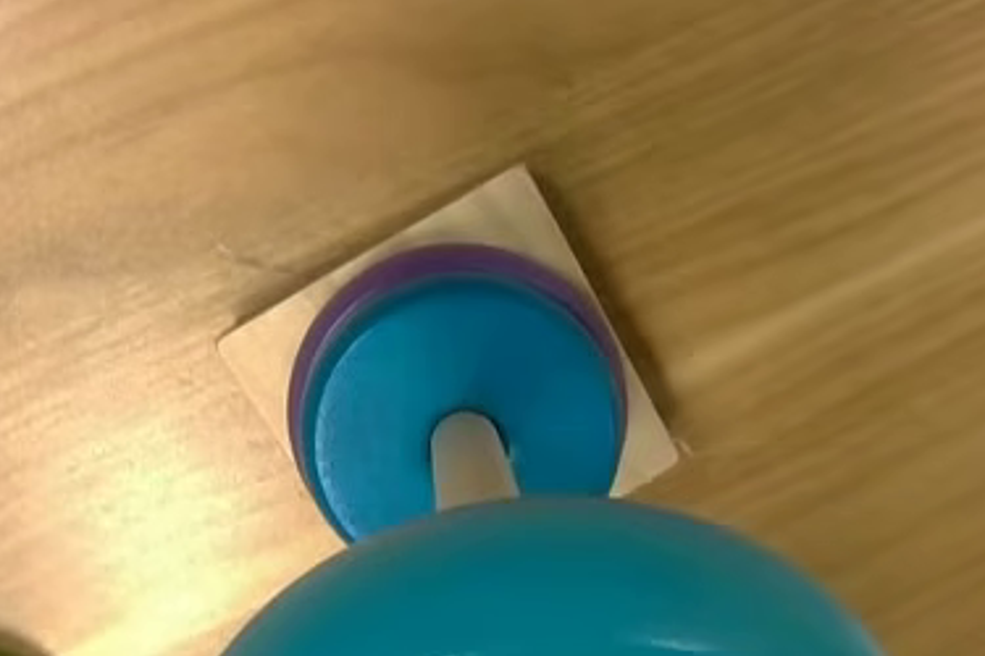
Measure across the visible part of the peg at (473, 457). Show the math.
True span ≈ 1.4 cm
Edges: (431, 465), (506, 451)
Span in pixels = sqrt((506 - 431)^2 + (465 - 451)^2) = 76 px
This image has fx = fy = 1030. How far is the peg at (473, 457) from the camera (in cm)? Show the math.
Distance from the camera = focal length * true span / span in pixels = 1030 * 1.4 / 76 = 19.0 cm
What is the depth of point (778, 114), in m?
0.259
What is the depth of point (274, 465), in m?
0.269
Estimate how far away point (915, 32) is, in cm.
25.8
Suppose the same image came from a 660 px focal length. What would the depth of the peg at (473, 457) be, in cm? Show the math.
Distance from the camera = focal length * true span / span in pixels = 660 * 1.4 / 76 = 12.2 cm
